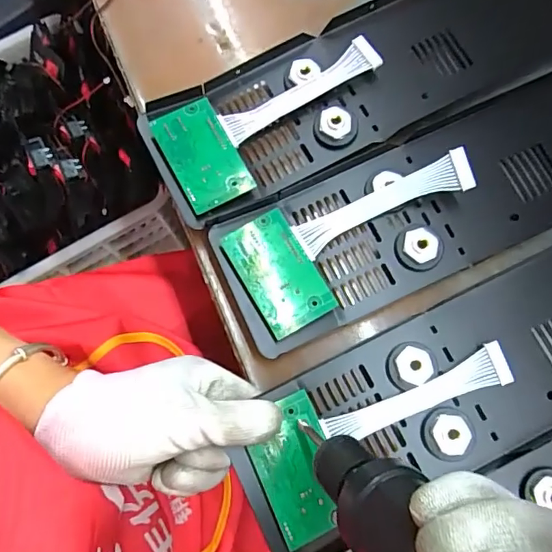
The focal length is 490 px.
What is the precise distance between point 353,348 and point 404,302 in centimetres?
4.4

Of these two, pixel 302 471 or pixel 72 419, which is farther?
pixel 302 471

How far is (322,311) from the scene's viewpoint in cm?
30.0

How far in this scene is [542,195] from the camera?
1.066 ft

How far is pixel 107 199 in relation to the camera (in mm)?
814

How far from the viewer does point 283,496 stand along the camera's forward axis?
271mm

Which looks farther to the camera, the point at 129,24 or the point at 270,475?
the point at 129,24

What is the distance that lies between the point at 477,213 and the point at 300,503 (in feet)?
0.708

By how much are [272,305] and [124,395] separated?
9.9cm

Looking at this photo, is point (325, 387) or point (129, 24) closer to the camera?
point (325, 387)

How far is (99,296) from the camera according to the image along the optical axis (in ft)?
1.541

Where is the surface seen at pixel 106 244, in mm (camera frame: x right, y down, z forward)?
(-292, -54, 838)

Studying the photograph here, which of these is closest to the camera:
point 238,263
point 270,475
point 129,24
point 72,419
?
point 72,419

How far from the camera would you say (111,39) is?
0.387 metres

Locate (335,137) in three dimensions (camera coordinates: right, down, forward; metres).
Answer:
(0.041, -0.095, 0.334)

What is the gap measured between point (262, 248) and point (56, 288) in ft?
0.884

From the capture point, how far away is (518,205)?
1.063 ft

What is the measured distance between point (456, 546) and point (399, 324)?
0.188 metres

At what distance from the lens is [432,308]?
1.010ft

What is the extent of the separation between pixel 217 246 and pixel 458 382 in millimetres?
171

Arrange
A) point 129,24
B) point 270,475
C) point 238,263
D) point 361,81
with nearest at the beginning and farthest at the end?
1. point 270,475
2. point 238,263
3. point 361,81
4. point 129,24

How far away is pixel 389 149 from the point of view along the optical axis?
0.334 metres

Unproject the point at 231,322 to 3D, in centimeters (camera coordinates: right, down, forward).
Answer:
(-2.9, 3.1, 32.2)
